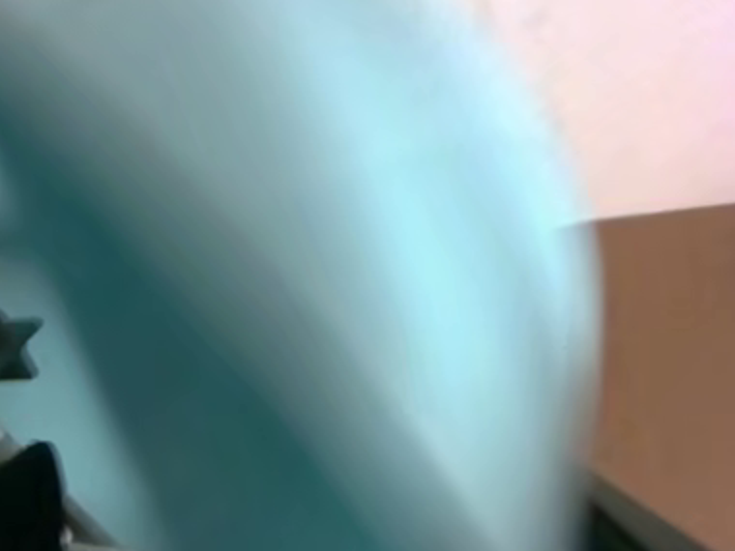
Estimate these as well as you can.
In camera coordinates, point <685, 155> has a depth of 516 mm.
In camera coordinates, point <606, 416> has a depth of 604 mm.
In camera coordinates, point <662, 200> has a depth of 602 mm.
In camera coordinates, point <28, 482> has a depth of 78 mm.
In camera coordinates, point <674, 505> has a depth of 573 mm.
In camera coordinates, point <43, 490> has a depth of 83 mm.
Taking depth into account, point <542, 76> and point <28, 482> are 377 mm apart.
